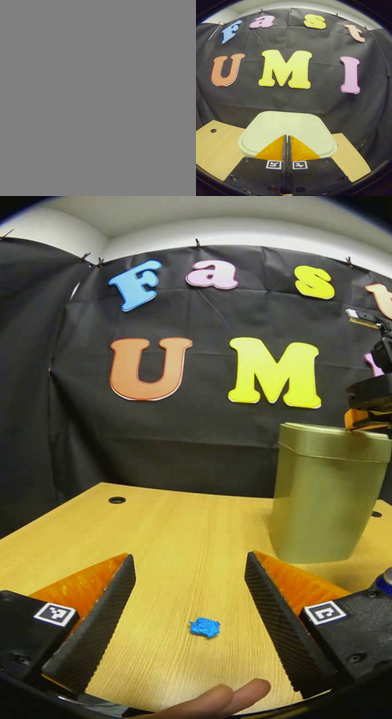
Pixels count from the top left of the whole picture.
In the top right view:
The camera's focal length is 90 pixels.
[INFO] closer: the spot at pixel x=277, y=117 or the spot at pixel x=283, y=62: The spot at pixel x=277, y=117.
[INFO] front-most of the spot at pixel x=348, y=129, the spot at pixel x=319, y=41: The spot at pixel x=319, y=41.
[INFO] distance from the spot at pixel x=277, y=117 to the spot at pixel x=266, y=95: 345 millimetres.
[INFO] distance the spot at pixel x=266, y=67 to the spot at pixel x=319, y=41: 461 millimetres.
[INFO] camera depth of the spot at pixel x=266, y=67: 535 millimetres.
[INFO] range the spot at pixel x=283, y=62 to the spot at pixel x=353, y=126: 797 millimetres.
